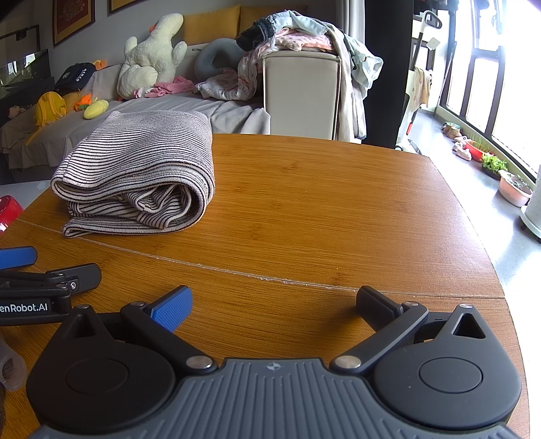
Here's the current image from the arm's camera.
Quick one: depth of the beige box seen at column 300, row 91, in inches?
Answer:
27.3 inches
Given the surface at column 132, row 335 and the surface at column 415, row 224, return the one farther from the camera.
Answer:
The surface at column 415, row 224
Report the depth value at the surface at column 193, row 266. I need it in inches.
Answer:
6.9 inches
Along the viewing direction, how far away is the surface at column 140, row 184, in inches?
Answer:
7.0 inches
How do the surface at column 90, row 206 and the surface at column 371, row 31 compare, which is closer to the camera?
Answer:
The surface at column 90, row 206
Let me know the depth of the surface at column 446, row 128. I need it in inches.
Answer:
89.7 inches
